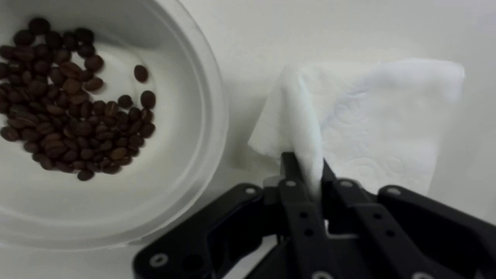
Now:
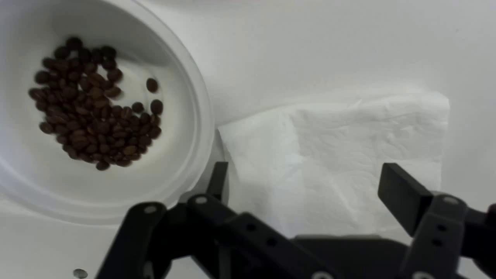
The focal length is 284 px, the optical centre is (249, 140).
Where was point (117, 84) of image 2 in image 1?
[97, 74]
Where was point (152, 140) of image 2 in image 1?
[145, 139]
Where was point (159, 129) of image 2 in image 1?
[153, 125]
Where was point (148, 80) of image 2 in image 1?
[136, 67]
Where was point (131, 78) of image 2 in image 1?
[114, 66]
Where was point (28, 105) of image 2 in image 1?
out of view
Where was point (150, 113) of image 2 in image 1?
[141, 107]
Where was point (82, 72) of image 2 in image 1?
[52, 61]
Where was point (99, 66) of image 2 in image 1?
[73, 53]
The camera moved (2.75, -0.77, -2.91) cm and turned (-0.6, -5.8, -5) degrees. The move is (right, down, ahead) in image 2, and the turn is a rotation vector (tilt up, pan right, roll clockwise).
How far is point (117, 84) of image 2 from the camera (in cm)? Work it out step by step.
In image 1: (97, 74)
Lens distortion: small
Without the rotation = (97, 74) rotated by (0.6, 5.8, 5) degrees = (138, 63)
Parallax in x = 138 − 117 = 21 px
Pixels from centre = 138 − 249 = -111 px
Depth = (focal length × move right − pixels from centre × move ahead) / parallax = (284 × 2.75 − (-111) × (-2.91)) / 21 = (781 − 323.01) / 21 = 457.99 / 21 = 21.8 cm
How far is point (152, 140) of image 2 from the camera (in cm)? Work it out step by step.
In image 1: (145, 139)
Lens distortion: small
Without the rotation = (145, 139) rotated by (0.6, 5.8, 5) degrees = (177, 129)
Parallax in x = 177 − 152 = 25 px
Pixels from centre = 177 − 249 = -72 px
Depth = (focal length × move right − pixels from centre × move ahead) / parallax = (284 × 2.75 − (-72) × (-2.91)) / 25 = (781 − 209.52) / 25 = 571.48 / 25 = 22.9 cm
